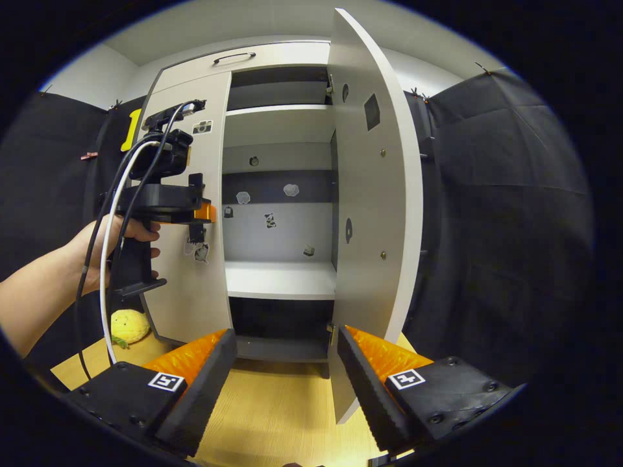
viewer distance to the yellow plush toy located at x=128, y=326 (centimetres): 39
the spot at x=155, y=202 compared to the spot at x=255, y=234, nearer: spot at x=155, y=202
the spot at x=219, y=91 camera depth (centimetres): 29
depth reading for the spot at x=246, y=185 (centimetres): 58
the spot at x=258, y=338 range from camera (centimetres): 46
